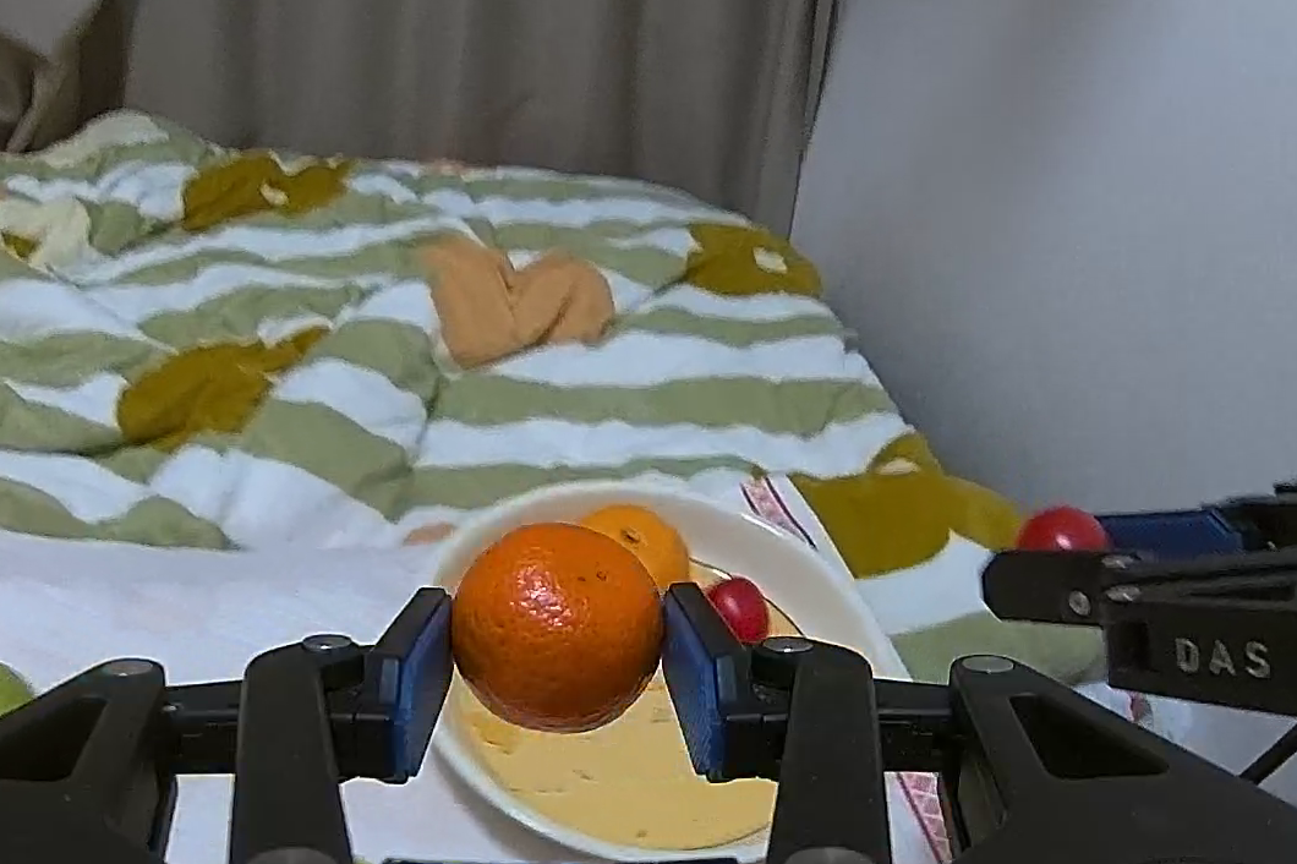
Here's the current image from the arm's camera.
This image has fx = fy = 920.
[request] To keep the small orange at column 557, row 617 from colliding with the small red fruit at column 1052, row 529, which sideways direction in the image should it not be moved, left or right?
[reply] right
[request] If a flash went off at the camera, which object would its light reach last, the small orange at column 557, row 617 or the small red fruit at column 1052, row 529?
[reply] the small red fruit
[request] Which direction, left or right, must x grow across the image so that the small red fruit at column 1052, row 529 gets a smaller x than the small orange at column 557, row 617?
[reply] left
